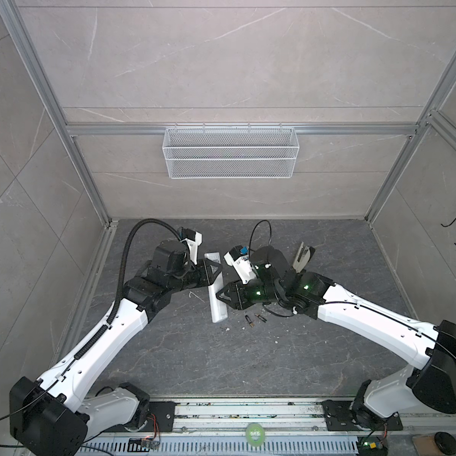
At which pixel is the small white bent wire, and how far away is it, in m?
(190, 292), 0.999 m
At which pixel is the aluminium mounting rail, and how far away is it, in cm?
(215, 418), 76.0 cm
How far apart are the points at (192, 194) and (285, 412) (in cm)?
84.0
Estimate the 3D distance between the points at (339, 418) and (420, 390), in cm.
36.9
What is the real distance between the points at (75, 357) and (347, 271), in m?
0.944
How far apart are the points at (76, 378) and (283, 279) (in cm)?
39.4
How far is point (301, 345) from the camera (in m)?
0.875
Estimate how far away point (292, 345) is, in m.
0.876
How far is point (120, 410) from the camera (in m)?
0.587
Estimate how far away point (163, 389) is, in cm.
79.9
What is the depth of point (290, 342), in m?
0.884
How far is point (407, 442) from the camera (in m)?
0.719
